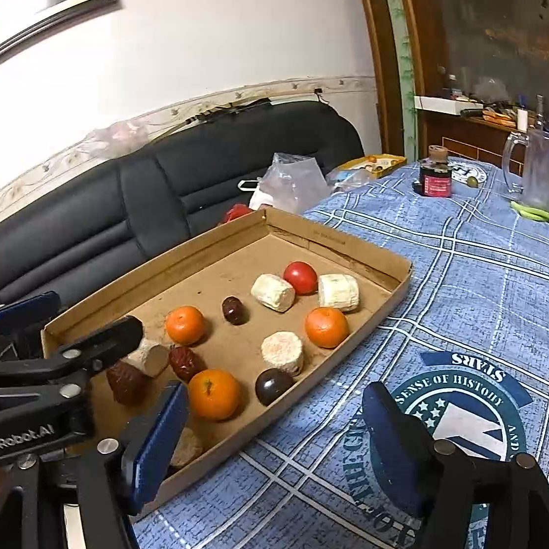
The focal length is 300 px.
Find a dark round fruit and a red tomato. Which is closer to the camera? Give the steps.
Dark round fruit: at (274, 382), depth ≈ 19.2 cm
Red tomato: at (299, 274), depth ≈ 27.2 cm
Depths: 19.2 < 27.2
Closer: dark round fruit
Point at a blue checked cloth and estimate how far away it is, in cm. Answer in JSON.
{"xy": [296, 522], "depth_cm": 14.2}
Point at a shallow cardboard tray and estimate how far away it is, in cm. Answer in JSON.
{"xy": [219, 264], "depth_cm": 34.2}
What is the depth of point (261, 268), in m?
0.327
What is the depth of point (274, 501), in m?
0.155
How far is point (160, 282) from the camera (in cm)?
31.0
